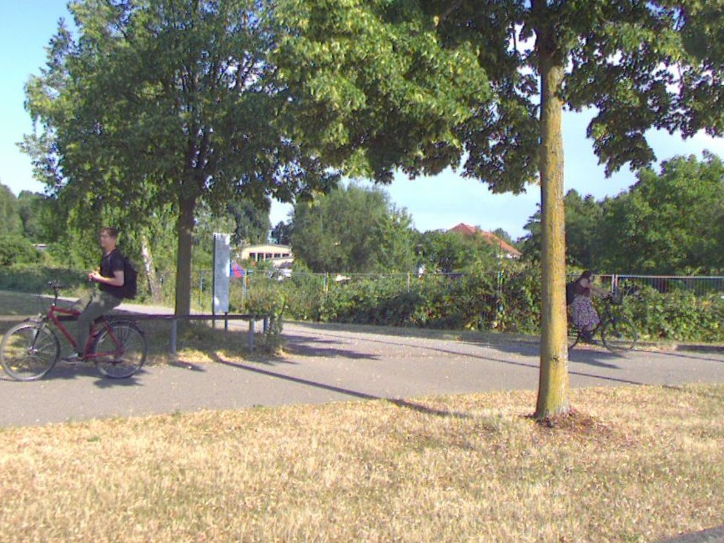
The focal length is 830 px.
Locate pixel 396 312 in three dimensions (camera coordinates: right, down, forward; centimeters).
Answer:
(111, 131, 2769)

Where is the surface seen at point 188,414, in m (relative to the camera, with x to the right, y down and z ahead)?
(-1.72, 1.35, 8.04)

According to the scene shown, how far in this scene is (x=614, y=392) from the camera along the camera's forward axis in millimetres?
11055

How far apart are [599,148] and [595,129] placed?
1.42 feet

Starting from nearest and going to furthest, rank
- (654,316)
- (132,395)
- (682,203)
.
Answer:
(132,395) < (654,316) < (682,203)

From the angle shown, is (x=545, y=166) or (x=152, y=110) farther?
(x=152, y=110)

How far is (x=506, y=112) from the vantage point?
9109 mm

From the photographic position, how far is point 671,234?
189ft

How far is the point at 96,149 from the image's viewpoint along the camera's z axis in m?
13.9

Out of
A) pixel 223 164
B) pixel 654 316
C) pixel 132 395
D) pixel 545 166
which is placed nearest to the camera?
pixel 545 166

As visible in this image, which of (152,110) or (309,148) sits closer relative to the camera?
(309,148)

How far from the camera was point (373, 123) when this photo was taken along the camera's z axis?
658 cm

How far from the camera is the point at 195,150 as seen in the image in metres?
15.5

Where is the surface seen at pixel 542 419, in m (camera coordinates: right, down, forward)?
(1.67, 1.34, 7.87)

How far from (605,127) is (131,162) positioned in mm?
8487

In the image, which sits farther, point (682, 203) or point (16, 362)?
point (682, 203)

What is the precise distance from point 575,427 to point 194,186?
9664 mm

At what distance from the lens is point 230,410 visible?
8316mm

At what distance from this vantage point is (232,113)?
1262 cm

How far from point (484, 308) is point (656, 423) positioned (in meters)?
18.7

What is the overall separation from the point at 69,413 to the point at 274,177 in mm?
7028

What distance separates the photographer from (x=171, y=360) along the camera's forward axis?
39.7 ft

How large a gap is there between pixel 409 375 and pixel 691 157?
5550cm
